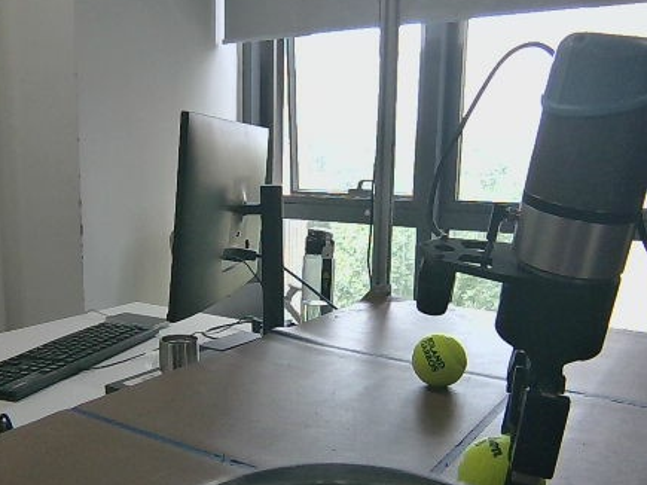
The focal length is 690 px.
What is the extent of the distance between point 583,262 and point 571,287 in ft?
0.05

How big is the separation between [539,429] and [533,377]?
0.106 feet

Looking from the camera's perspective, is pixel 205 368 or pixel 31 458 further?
pixel 205 368

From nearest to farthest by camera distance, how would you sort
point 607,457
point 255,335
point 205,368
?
point 607,457 → point 205,368 → point 255,335

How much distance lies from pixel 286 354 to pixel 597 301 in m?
0.65

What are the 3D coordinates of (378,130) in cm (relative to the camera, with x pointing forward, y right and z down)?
(138.8, 10.7, -22.1)

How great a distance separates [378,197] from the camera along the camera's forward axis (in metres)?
1.40

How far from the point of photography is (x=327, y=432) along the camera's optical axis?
723 mm

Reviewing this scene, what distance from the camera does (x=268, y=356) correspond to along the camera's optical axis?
3.266 ft

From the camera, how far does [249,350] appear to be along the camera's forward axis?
1.03 meters

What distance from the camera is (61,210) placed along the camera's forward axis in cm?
239.7

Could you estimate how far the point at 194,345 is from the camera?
99.9 cm

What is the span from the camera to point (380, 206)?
139.7 cm

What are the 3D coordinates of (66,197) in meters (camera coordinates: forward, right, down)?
(2.380, -0.899, -0.159)

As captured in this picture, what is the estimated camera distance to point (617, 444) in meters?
0.72

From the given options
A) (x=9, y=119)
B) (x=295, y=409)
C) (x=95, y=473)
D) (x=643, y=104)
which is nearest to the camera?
(x=643, y=104)

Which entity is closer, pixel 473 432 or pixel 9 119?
pixel 473 432

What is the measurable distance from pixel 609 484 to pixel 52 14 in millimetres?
2282

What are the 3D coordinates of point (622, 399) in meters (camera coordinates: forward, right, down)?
(0.858, 0.363, 0.192)

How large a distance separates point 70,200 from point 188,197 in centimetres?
151.2

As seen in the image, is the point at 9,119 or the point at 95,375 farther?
the point at 9,119

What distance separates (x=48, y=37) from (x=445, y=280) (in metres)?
2.24

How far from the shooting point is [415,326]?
121.0 cm
